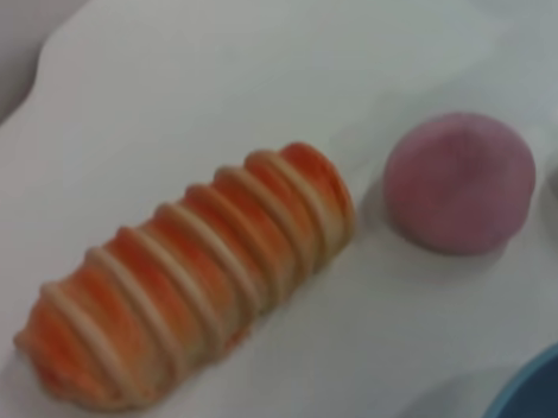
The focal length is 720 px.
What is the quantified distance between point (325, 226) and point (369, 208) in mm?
51

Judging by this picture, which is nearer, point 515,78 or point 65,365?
point 65,365

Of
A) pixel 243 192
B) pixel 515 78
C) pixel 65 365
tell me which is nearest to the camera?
pixel 65 365

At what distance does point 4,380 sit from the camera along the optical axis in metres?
0.290

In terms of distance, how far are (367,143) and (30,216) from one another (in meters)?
0.168

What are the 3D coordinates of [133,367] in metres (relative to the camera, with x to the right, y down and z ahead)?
(-0.051, 0.056, 0.258)

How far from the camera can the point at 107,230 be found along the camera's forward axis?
0.335 meters

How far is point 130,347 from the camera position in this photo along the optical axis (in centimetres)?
25.9

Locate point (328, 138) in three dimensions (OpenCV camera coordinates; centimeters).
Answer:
(2.5, -3.6, 37.1)

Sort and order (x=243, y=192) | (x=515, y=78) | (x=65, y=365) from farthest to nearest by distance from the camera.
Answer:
(x=515, y=78)
(x=243, y=192)
(x=65, y=365)

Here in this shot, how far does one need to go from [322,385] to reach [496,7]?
0.890ft

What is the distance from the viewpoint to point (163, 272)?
27.4 cm

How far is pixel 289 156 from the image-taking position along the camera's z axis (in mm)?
315

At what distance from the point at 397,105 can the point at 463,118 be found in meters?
0.073

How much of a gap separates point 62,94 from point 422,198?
0.674ft

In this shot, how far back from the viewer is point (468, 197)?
303 millimetres

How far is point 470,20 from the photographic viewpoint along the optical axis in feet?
1.414

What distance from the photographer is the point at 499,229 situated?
30.8 cm

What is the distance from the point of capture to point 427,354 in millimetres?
295

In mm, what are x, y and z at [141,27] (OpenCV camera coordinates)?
(-82, -108, 429)

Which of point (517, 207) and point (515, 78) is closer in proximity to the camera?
point (517, 207)

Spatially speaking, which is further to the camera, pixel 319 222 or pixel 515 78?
pixel 515 78

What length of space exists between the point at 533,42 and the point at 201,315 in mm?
268
